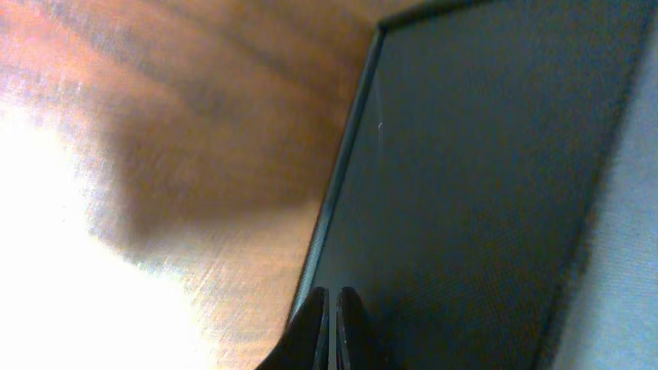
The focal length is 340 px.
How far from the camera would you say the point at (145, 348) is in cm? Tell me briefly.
Maybe 10.8 centimetres.
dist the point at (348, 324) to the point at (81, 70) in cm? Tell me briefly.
Just about 9.0 centimetres.
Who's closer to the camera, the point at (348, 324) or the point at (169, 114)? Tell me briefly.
Going with the point at (348, 324).
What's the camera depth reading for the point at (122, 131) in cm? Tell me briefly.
It's 9.1 centimetres away.
